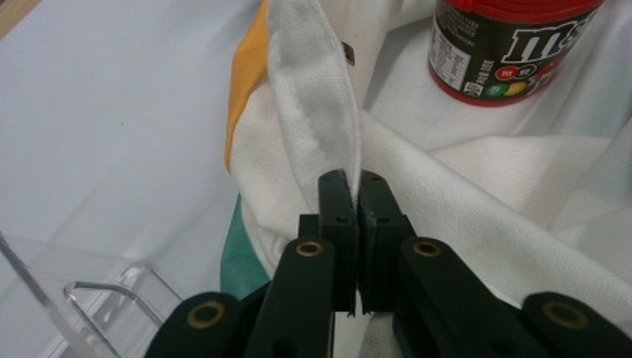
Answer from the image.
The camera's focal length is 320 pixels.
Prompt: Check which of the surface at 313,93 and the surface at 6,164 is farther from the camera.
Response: That's the surface at 6,164.

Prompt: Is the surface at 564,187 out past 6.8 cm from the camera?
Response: Yes

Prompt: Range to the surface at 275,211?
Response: The depth is 11.5 cm.

